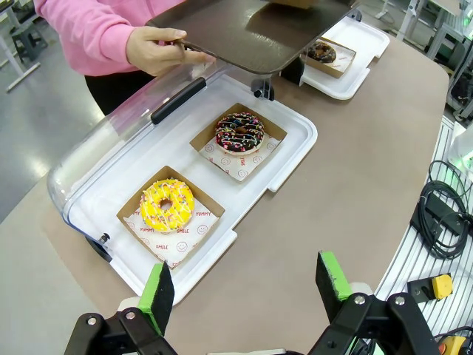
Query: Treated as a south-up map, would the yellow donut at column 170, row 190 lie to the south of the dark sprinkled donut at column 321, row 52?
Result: No
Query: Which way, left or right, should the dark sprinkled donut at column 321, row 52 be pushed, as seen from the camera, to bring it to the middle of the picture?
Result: Left
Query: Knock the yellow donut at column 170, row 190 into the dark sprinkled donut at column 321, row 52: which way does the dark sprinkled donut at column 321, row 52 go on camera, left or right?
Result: Right
